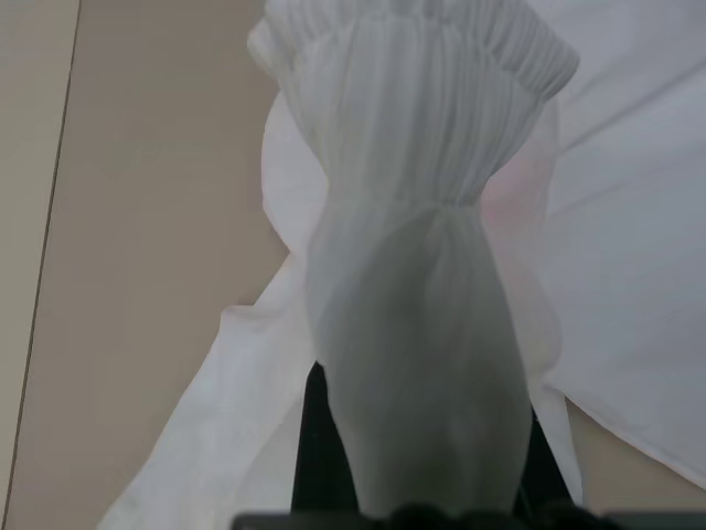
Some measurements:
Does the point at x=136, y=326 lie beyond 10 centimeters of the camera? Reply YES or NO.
YES.
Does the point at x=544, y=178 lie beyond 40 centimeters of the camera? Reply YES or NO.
NO.
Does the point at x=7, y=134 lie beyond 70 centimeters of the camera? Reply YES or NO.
NO.
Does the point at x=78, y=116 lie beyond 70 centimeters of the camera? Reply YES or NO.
NO.
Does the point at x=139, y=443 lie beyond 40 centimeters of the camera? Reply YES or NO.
NO.
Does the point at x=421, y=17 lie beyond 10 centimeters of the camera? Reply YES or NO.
NO.
